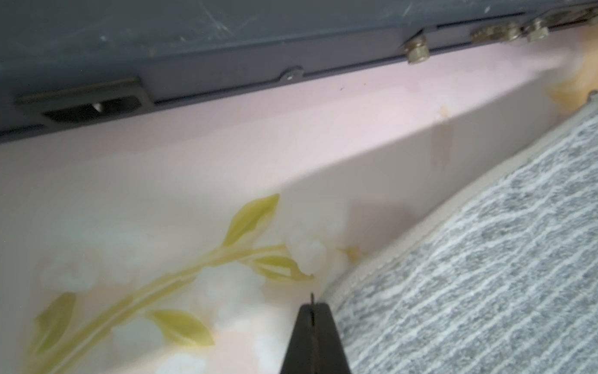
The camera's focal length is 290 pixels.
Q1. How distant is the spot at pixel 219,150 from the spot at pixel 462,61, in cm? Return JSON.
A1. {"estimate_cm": 15.3}

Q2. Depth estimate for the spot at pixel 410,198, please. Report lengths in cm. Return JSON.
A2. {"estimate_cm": 15.5}

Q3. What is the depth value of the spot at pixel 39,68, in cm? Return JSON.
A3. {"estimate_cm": 7.5}

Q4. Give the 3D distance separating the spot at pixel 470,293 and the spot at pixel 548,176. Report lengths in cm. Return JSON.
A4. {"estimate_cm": 9.3}

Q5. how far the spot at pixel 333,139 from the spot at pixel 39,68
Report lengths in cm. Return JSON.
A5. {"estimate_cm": 10.8}

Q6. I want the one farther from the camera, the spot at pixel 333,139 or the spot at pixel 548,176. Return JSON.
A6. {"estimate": "spot at pixel 548,176"}

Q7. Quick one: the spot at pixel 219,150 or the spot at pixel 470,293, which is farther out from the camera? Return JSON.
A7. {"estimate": "spot at pixel 470,293"}

